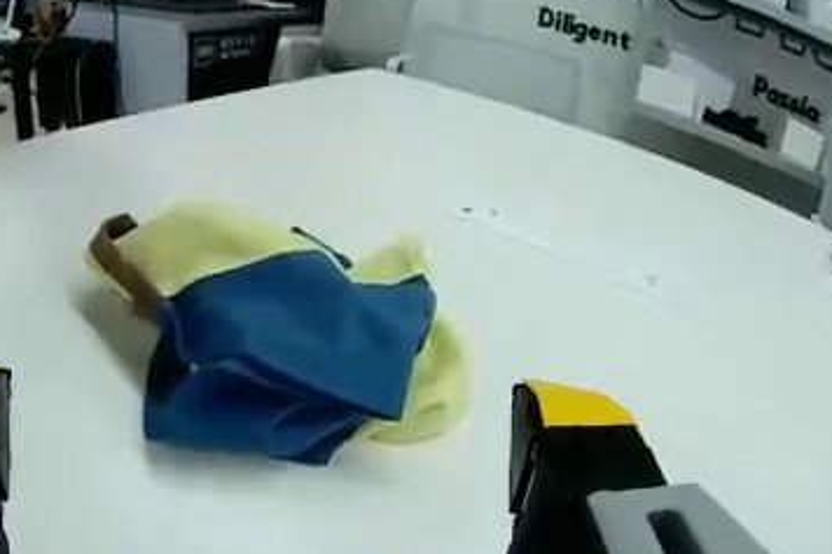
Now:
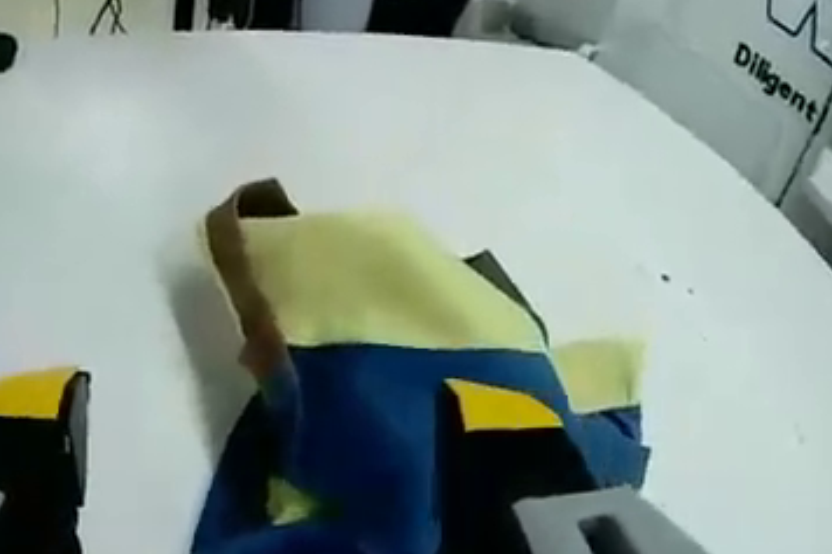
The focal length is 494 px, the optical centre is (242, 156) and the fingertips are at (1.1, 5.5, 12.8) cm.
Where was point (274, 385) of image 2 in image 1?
[161, 319]
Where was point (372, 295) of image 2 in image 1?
[203, 252]
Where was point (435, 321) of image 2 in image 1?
[244, 252]
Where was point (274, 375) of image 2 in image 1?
[159, 314]
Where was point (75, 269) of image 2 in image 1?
[10, 312]
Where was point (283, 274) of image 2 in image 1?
[151, 262]
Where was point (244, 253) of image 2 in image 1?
[121, 254]
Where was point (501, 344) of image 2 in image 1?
[283, 250]
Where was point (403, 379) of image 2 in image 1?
[232, 286]
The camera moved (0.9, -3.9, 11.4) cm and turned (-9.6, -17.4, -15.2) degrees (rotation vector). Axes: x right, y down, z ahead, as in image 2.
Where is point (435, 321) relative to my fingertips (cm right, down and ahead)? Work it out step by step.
Same point in image 1: (244, 252)
Lens distortion: too large to triangulate
Estimated depth ~ 15.6 cm
Right of the camera ~ 6.7 cm
Down from the camera ~ 5.7 cm
From the fingertips = (right, down, depth) - fingertips = (6.7, 5.7, 15.6) - (1.1, 5.5, 12.8) = (5.6, 0.2, 2.8) cm
Is that point where the fingertips would close? no
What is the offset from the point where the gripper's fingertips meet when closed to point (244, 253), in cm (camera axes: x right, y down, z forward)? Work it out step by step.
Same point in image 1: (121, 254)
Lens distortion: small
Without the rotation = (121, 254) rotated by (9.6, 17.4, 15.2) degrees = (263, 155)
Disparity in y = 155 - 253 = -98 px
Pixels from centre = 155 - 156 = -1 px
Depth = (focal length * move down - pixels from centre * move ahead) / disparity = (494 * (-3.9) - (-1) * 11.4) / (-98) = (-1926.6 - (-11.4)) / (-98) = -1915.2 / (-98) = 19.5 cm
Right of the camera = (x - centre x) * depth / focal length = (244 - 242) * 19.5 / 494 = 0.1 cm
Down from the camera = (y - centre y) * depth / focal length = (253 - 156) * 19.5 / 494 = 3.8 cm
From the fingertips = (right, down, depth) - fingertips = (0.1, 3.8, 19.5) - (1.1, 5.5, 12.8) = (-1.0, -1.7, 6.7) cm
Is that point where the fingertips would close? no
